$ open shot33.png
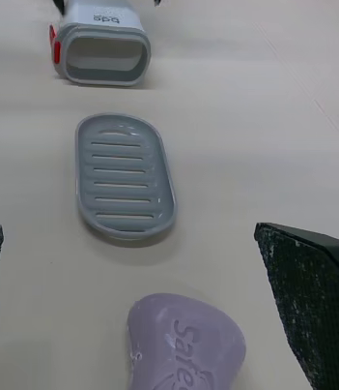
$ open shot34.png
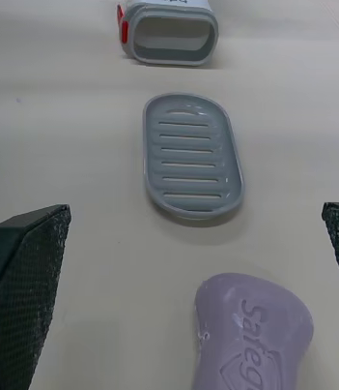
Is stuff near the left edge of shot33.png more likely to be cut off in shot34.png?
no
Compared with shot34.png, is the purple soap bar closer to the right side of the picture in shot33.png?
no
